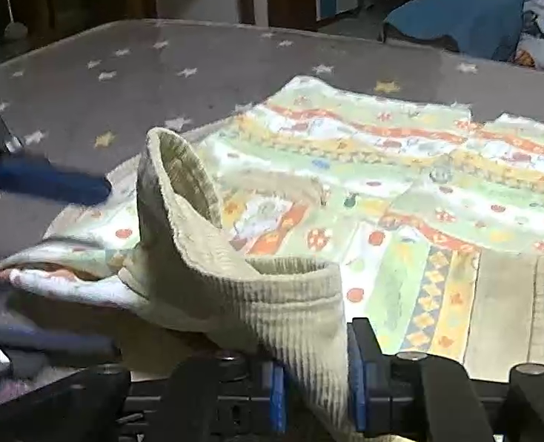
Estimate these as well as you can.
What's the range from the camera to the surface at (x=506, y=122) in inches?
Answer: Approx. 15.2 inches.
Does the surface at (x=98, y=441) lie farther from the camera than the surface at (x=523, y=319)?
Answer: No.
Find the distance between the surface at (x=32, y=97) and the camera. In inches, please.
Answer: Approx. 21.2 inches.
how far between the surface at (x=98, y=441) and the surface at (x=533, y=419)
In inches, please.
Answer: Approx. 2.5 inches.
